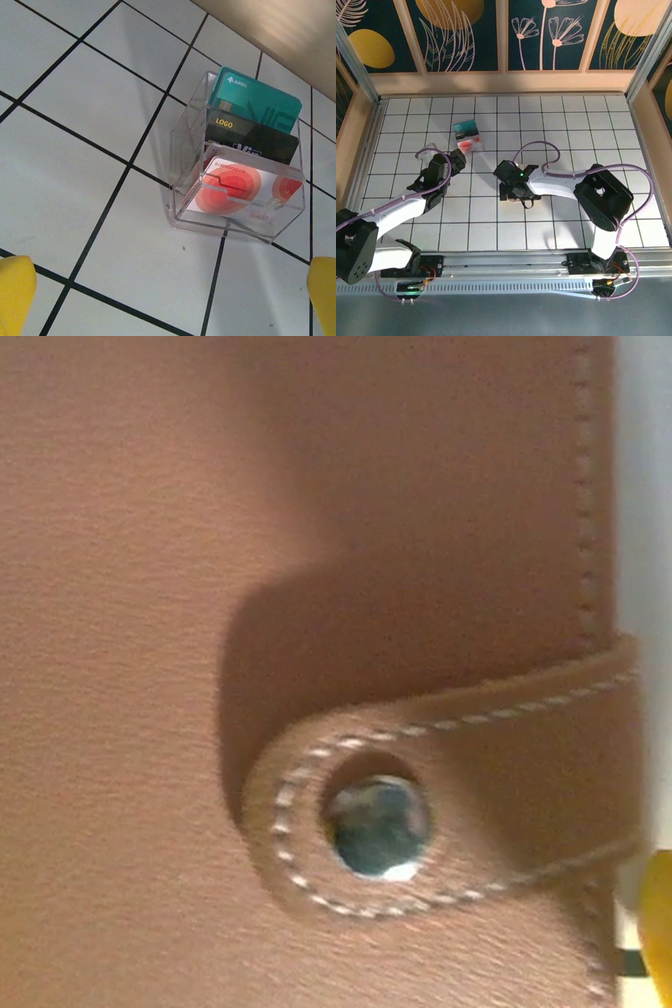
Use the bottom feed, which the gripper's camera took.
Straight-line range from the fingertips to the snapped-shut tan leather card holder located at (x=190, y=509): 5.3 cm.
